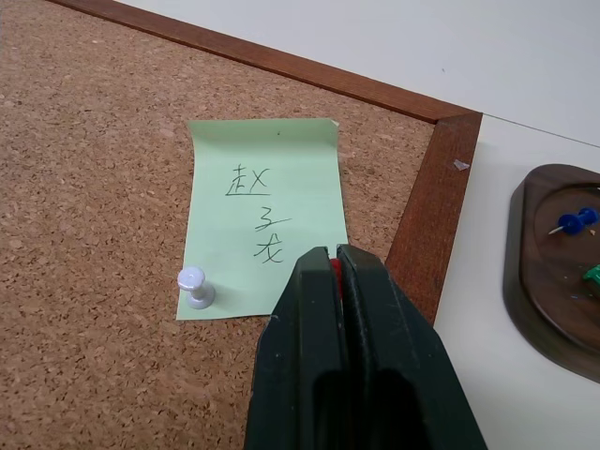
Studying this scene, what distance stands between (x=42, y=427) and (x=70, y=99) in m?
0.13

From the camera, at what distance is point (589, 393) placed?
0.347ft

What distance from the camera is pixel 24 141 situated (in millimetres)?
134

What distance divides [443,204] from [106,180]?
11.7 cm

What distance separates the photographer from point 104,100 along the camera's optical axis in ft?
0.50

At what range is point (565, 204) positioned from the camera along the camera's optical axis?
0.445ft

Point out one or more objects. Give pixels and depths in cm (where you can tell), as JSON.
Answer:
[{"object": "green pin", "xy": [592, 272], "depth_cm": 11.4}, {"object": "blue pin", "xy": [574, 221], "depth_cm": 12.5}, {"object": "red pin", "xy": [335, 268]}]

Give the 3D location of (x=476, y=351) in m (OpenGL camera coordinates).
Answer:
(0.056, -0.038, -0.111)

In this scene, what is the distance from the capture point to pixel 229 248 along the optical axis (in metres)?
0.11

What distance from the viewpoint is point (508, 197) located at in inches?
6.02

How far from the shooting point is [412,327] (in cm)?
6.5

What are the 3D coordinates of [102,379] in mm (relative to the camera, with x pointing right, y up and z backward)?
(-45, -36, -86)

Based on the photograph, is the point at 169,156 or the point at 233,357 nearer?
the point at 233,357

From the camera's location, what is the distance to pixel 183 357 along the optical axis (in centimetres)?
9.1

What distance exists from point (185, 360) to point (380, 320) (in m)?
0.05

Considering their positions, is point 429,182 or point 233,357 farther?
point 429,182

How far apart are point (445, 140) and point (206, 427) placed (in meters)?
0.13
